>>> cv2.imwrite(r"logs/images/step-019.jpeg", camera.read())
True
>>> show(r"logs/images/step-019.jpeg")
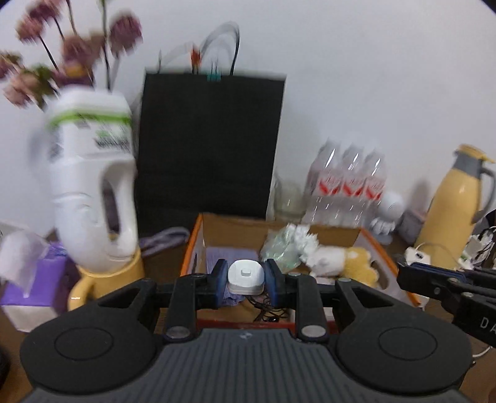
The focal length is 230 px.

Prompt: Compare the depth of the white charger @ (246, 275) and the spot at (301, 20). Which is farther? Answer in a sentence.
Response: The spot at (301, 20), it's more distant.

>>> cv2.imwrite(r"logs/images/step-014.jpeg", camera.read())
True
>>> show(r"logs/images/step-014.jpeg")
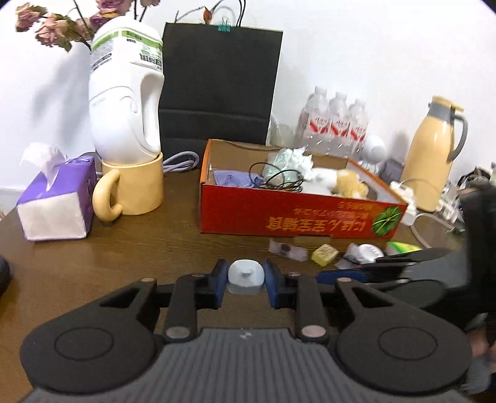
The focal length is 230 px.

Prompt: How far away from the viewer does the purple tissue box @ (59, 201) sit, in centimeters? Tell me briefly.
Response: Close to 20.6 cm.

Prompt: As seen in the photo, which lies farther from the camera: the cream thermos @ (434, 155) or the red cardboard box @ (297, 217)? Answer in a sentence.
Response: That would be the cream thermos.

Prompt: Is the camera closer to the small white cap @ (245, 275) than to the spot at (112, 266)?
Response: yes

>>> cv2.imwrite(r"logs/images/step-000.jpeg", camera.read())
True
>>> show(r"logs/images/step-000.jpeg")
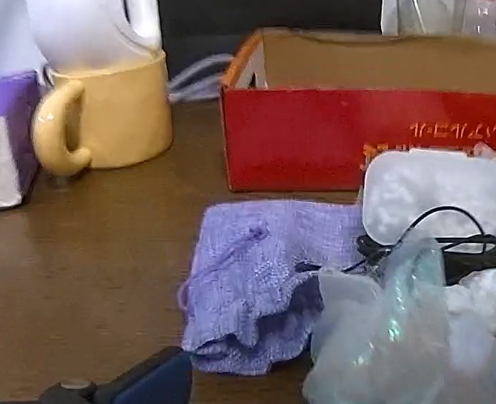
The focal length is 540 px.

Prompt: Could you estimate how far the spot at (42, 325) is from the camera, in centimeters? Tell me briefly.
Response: Around 25.1 cm.

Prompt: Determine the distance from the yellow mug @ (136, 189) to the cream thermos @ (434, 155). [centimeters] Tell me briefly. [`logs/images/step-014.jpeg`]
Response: Close to 65.9 cm.

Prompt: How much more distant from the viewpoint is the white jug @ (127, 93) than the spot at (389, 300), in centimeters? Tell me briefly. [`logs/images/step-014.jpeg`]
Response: Looks like 16.1 cm.

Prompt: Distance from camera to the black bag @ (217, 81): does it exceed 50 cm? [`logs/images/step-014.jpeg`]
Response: no

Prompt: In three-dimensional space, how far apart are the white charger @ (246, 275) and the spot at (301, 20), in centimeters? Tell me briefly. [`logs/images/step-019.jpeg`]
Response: Close to 52.0 cm.

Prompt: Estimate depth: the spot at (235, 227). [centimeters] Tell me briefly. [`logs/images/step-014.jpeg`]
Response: Around 29.7 cm.

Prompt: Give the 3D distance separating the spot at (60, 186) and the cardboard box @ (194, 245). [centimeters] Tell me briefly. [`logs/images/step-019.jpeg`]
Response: approx 20.4 cm

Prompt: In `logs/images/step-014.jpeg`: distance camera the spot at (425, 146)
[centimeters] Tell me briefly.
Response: Maybe 45.8 cm.

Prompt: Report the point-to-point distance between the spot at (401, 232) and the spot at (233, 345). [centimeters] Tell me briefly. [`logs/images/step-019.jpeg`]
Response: Just about 70.7 cm.

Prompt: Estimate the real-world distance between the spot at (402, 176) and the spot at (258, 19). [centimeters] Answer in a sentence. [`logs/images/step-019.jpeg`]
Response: I get 54.2 cm.

